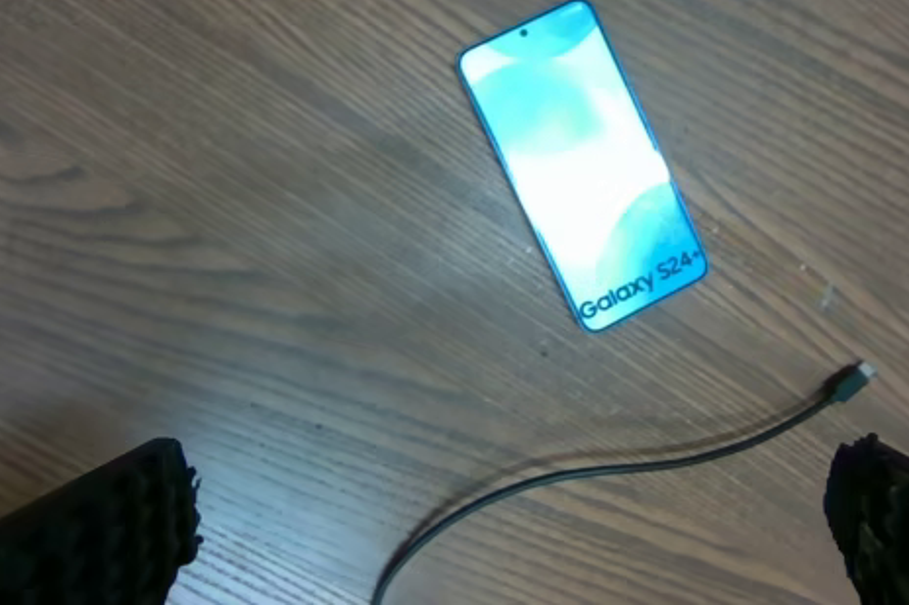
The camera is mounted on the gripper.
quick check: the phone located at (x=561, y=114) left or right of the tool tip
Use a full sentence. In this image, the phone sits on the gripper's right.
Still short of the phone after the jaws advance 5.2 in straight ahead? yep
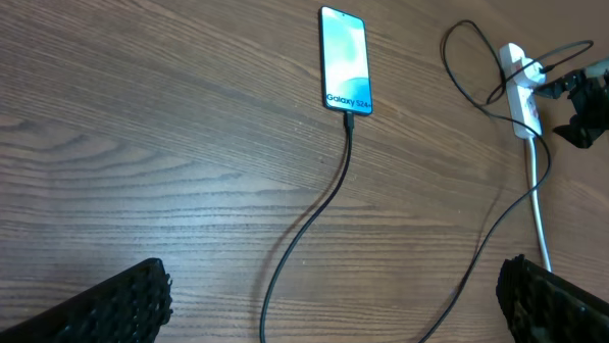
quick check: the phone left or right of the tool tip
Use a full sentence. In this image, the phone sits on the gripper's right.
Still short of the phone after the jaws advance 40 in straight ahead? nope
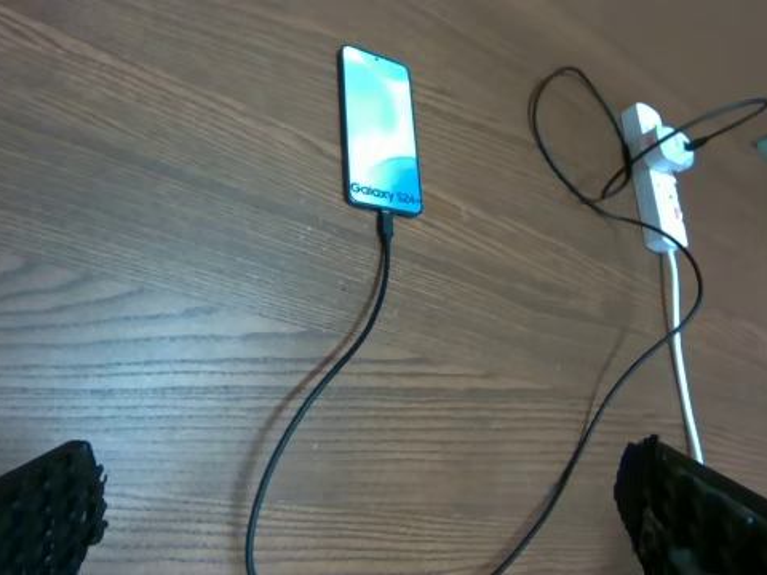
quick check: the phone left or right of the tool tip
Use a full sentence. In this image, the phone sits on the gripper's right.
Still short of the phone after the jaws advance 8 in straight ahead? yep
